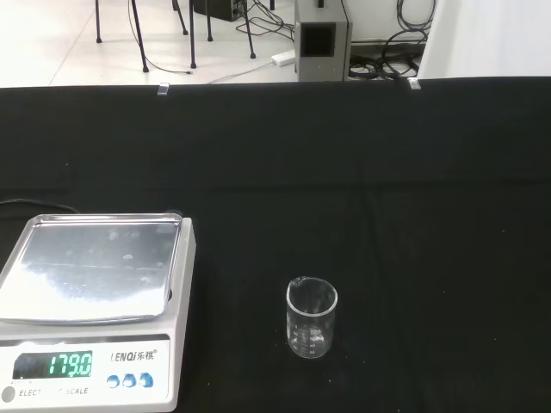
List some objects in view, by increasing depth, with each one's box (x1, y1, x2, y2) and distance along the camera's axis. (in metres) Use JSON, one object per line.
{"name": "silver electronic scale", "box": [0, 214, 195, 413], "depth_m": 0.535}
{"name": "glass beaker", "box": [287, 277, 337, 359], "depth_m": 0.573}
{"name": "gray metal box", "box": [294, 0, 352, 82], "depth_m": 2.091}
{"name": "black cable", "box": [349, 0, 436, 80], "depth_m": 2.470}
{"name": "white power strip", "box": [272, 49, 295, 67], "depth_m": 2.559}
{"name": "black cable", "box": [236, 0, 294, 41], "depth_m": 2.959}

